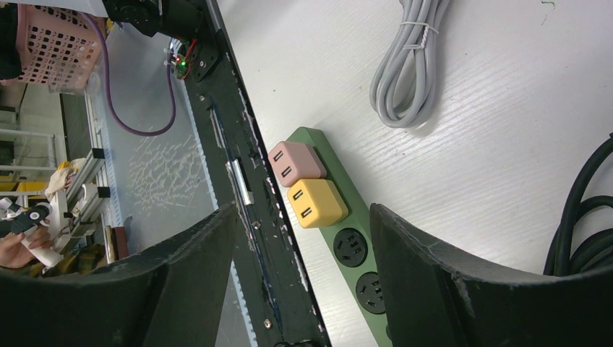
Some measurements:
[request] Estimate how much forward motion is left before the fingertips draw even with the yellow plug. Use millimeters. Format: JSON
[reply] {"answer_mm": 70}
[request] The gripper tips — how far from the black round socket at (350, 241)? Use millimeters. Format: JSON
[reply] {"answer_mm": 155}
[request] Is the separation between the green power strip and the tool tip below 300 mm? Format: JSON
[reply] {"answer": true}
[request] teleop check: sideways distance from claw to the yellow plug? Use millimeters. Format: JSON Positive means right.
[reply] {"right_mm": 11}
